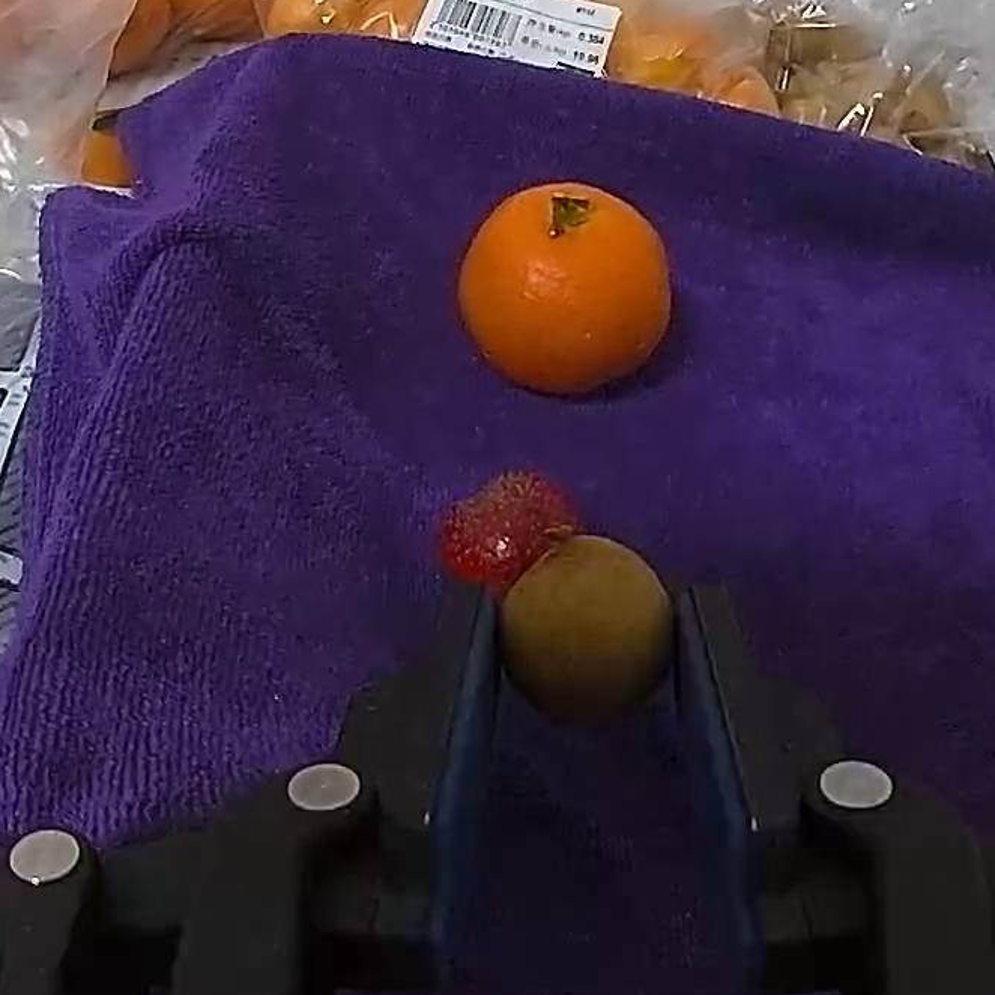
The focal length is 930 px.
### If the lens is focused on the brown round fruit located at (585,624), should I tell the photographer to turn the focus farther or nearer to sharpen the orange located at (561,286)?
Farther

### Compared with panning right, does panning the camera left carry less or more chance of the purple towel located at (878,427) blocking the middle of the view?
Less

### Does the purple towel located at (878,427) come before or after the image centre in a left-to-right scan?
After

